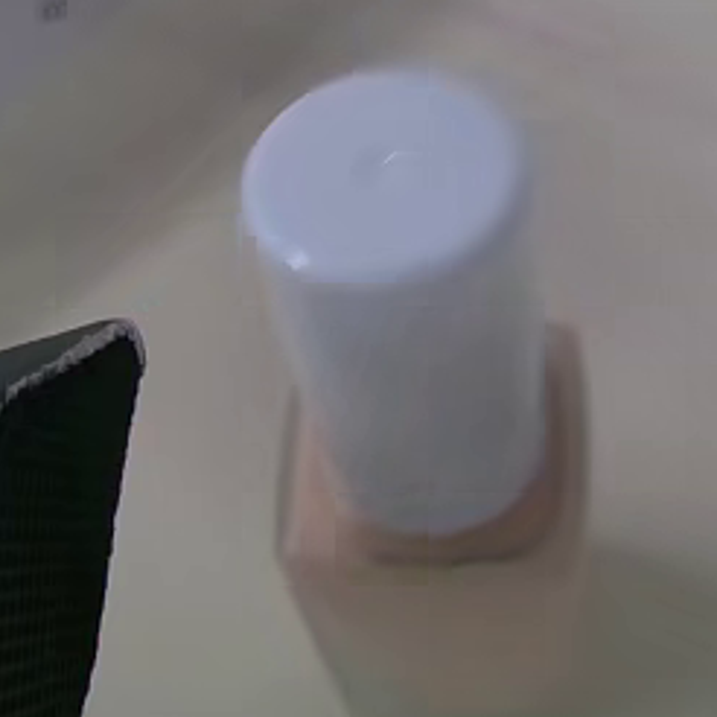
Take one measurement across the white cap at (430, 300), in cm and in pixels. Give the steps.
True span: about 2.2 cm
Edges: (275, 314), (533, 291)
Span in pixels = sqrt((533 - 275)^2 + (314 - 291)^2) = 259 px
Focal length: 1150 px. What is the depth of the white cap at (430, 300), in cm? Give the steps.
Depth = focal length * true span / span in pixels = 1150 * 2.2 / 259 = 9.8 cm
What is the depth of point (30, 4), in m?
0.241
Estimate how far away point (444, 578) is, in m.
0.120
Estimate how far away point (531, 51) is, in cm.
24.4
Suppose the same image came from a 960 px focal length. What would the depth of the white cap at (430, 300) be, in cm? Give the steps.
Depth = focal length * true span / span in pixels = 960 * 2.2 / 259 = 8.2 cm
